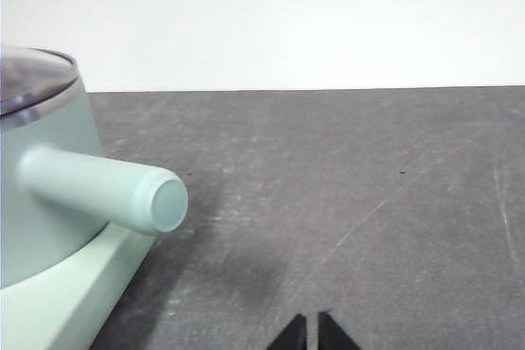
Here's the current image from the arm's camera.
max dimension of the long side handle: 87 mm
